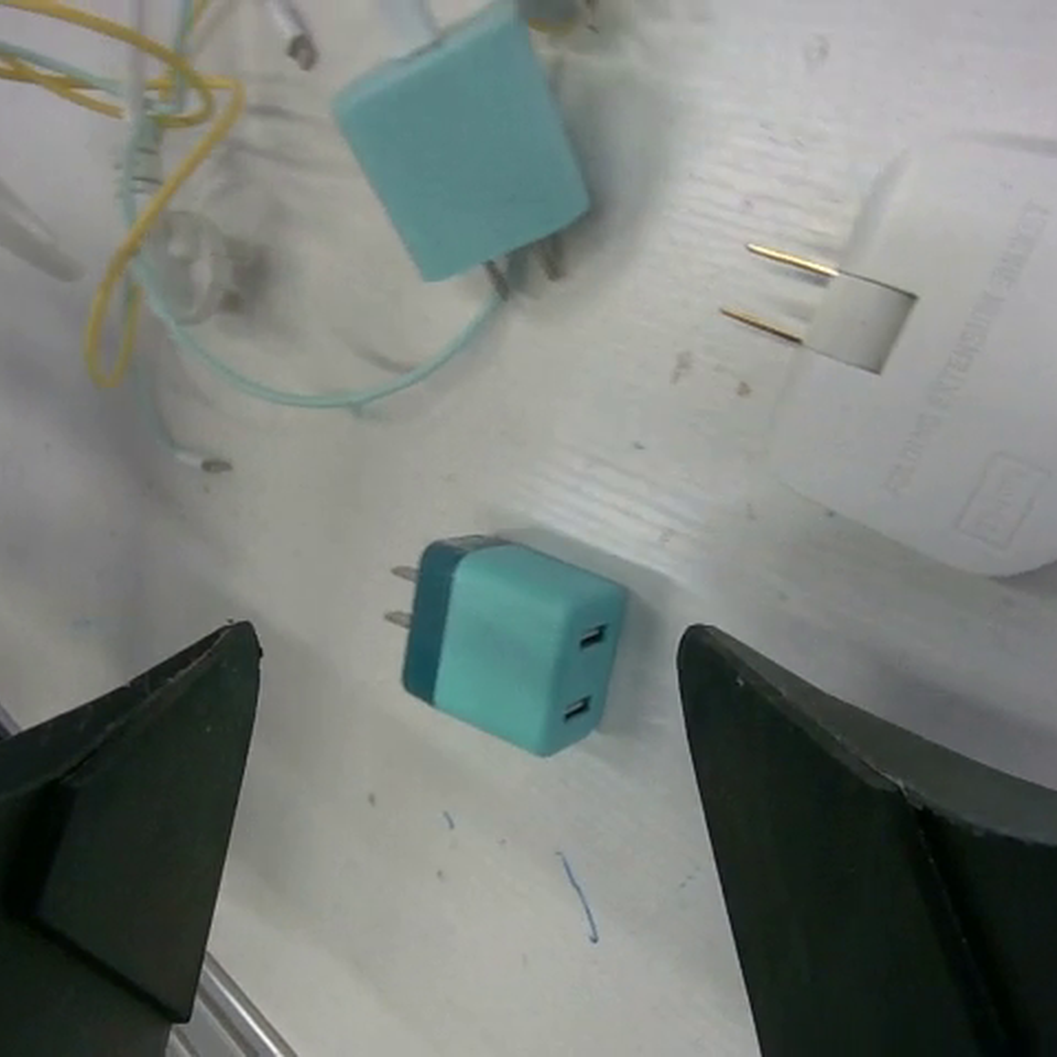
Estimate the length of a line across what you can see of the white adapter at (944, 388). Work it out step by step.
Real span ≈ 7.0 cm
Endpoints: (944, 142), (944, 562)
Apparent span = 562 - 142 = 420 px
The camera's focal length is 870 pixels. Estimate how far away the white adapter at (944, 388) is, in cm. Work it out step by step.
Depth = focal length · real span / apparent span = 870 · 7.0 / 420 = 14.5 cm
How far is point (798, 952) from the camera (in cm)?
9.6
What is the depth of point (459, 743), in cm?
24.1
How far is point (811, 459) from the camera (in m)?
0.160
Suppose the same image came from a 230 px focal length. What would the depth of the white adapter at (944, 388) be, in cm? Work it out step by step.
Depth = focal length · real span / apparent span = 230 · 7.0 / 420 = 3.8 cm
